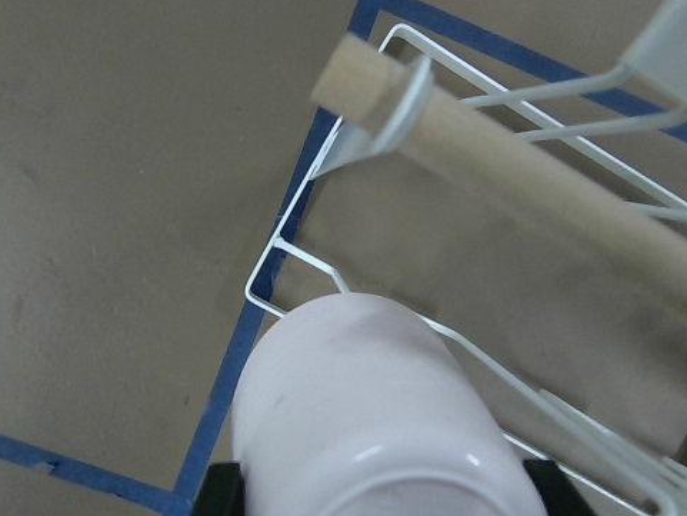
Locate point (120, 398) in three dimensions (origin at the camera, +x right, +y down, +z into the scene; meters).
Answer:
(-0.096, 0.060, 0.285)

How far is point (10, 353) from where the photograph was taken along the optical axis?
0.912ft

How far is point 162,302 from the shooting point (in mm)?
283

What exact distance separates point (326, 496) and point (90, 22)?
231 millimetres

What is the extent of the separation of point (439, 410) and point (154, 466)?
198mm

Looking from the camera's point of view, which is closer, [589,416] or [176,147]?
[176,147]

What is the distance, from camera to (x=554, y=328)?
0.995 feet

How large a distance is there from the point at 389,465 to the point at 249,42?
211 millimetres

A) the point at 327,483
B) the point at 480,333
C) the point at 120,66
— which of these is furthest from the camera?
the point at 480,333

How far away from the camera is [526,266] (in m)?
0.300

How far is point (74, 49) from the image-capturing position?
10.68 inches

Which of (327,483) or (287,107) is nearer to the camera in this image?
(327,483)

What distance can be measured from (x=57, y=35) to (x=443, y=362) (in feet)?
0.703

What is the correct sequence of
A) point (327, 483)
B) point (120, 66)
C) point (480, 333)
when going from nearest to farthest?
1. point (327, 483)
2. point (120, 66)
3. point (480, 333)

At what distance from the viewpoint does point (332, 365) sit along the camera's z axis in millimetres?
149

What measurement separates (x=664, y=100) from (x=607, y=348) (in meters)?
0.114

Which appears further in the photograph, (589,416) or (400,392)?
(589,416)

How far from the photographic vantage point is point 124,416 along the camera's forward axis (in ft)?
0.937

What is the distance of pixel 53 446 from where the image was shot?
0.283 meters

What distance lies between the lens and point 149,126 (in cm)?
27.7

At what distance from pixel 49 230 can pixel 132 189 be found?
38 mm

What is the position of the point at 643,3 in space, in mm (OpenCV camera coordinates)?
(133, -113, 295)

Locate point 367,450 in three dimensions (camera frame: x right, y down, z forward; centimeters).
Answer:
(0.4, 3.4, 11.9)
